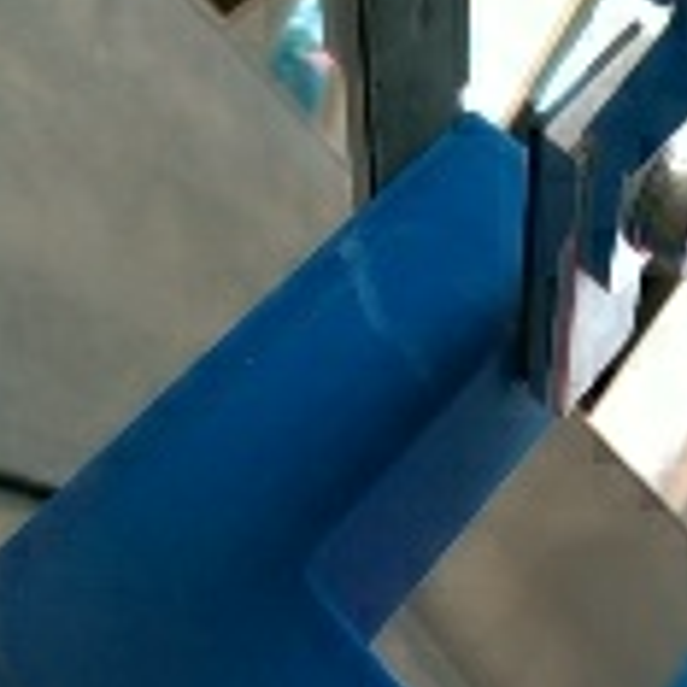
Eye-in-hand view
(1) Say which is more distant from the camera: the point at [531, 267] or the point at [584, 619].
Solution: the point at [584, 619]
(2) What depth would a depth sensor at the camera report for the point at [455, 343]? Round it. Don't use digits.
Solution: thirteen centimetres
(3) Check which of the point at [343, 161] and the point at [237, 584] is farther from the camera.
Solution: the point at [343, 161]
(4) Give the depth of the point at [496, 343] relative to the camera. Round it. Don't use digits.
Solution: thirteen centimetres
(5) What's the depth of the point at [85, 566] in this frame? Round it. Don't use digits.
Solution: twelve centimetres
